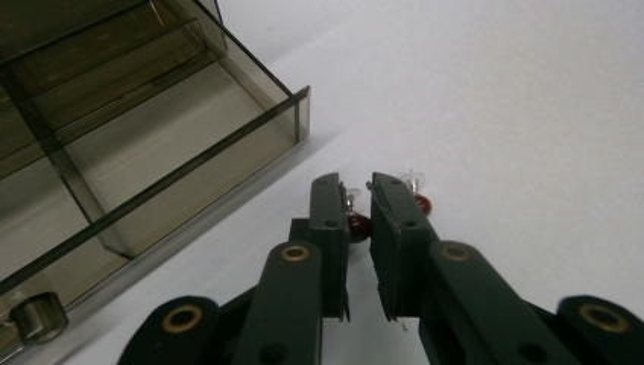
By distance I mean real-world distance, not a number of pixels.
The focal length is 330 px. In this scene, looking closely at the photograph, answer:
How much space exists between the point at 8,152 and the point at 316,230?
0.423ft

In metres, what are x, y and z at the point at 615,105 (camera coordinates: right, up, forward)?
(0.137, 0.036, 0.153)

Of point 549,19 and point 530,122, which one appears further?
point 549,19

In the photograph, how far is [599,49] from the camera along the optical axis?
16.9 centimetres

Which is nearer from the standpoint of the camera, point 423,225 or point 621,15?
point 423,225

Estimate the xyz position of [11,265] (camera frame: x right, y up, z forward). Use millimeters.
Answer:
(-105, -28, 111)

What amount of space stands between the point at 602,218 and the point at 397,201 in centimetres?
9.9

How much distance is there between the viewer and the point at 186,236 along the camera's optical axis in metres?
0.118

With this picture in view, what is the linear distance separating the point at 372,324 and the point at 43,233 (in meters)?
0.119

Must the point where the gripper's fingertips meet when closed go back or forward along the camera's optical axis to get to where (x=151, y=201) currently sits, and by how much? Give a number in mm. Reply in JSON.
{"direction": "back", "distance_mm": 19}

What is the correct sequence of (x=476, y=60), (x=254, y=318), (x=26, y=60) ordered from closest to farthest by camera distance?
(x=254, y=318) → (x=26, y=60) → (x=476, y=60)

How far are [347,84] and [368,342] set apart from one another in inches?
4.24

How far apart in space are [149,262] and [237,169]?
0.145 ft

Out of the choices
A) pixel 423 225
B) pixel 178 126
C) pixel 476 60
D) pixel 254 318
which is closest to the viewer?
pixel 254 318

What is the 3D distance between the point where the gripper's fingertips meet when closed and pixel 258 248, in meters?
0.036

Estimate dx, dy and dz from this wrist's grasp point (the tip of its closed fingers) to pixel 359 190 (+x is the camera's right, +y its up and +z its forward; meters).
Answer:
(0.003, 0.005, 0.003)

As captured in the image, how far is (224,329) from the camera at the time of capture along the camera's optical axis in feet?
0.199

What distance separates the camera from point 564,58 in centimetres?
16.6

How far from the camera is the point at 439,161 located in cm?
13.6

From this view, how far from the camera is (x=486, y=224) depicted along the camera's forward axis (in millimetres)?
125

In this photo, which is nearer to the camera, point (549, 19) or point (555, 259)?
point (555, 259)

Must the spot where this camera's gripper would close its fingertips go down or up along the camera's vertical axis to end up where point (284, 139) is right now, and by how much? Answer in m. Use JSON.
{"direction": "up", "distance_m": 0.024}

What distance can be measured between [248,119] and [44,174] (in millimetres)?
80

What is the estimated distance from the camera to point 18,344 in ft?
0.291

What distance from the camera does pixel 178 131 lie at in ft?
0.446

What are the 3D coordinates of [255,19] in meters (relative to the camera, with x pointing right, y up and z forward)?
(-0.034, 0.084, 0.169)

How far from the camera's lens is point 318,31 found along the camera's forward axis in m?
0.167
